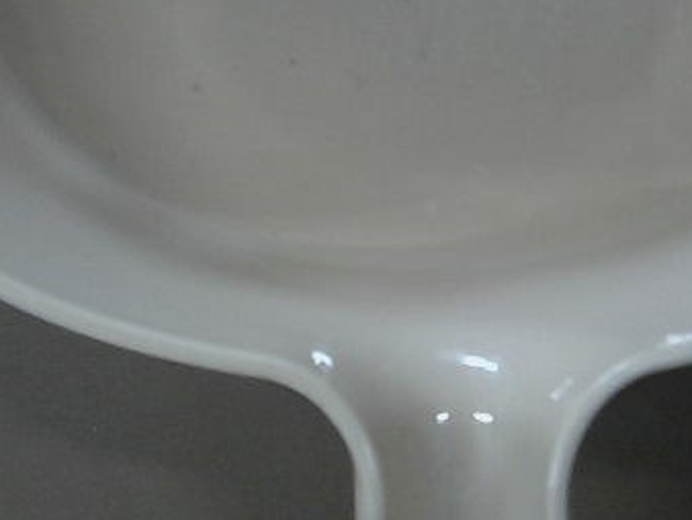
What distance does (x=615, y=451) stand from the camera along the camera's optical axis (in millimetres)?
198

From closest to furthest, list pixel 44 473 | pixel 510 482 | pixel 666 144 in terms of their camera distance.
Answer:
pixel 510 482
pixel 666 144
pixel 44 473

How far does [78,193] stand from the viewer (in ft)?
0.63

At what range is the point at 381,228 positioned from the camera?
19.2 centimetres

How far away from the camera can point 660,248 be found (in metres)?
0.18

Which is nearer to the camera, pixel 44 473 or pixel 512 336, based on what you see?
pixel 512 336

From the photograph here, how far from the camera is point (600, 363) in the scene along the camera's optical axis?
0.17 metres

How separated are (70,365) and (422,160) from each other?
3.45 inches

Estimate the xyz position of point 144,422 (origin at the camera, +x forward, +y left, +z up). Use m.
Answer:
(0.208, 0.043, -0.035)

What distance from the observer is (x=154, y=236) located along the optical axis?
19.2cm

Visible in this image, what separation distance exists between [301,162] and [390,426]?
2.27 inches

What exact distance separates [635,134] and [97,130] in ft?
0.35

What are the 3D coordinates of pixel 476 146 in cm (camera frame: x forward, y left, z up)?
(18.8, -2.6, 2.3)

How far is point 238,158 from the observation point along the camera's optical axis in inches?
7.58

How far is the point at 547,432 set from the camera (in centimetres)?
17.0

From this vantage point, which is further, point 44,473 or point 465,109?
point 44,473

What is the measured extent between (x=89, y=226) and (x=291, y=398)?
0.06 meters

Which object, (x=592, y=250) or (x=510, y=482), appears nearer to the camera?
(x=510, y=482)

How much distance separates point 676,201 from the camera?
0.19m

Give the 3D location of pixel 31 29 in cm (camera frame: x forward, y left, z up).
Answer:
(19.5, 6.3, 4.6)

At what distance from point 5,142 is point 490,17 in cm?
9.9

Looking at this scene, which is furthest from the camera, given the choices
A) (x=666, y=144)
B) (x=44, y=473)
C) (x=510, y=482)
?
(x=44, y=473)

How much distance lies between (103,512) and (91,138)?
0.08 meters
